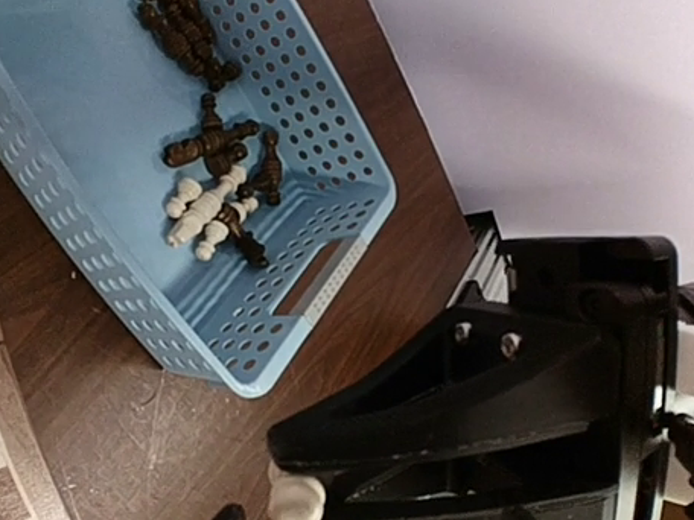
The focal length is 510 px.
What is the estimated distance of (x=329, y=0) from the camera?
495mm

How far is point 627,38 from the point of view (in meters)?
0.486

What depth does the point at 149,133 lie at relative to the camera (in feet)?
1.047

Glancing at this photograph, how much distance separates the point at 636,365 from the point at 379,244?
0.406 metres

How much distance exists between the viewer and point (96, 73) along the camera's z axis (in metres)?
0.290

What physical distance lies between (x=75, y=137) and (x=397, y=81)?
15.78 inches

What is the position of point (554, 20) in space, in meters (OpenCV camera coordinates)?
(0.238, -0.280, 0.517)

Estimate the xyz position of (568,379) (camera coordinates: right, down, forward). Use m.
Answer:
(0.049, 0.026, 0.104)

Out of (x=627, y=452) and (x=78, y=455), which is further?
(x=78, y=455)

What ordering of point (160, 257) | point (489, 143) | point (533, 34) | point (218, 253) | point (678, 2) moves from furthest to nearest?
point (489, 143)
point (533, 34)
point (678, 2)
point (218, 253)
point (160, 257)

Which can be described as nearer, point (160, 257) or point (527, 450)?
point (527, 450)

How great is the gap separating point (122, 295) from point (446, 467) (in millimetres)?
194

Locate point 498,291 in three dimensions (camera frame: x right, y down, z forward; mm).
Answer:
(215, 44, 708)

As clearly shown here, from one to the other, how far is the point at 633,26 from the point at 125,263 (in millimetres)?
560

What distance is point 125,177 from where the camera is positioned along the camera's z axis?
0.303 m

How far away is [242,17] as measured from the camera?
34.2 centimetres

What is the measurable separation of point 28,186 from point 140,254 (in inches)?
3.47

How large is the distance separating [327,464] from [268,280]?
0.844 feet

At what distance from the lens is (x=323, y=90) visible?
35.8 centimetres

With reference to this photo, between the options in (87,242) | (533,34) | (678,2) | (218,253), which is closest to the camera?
(87,242)

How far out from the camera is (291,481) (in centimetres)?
10.1

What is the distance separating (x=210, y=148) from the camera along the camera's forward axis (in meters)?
0.342

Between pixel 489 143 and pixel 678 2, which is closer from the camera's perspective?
pixel 678 2
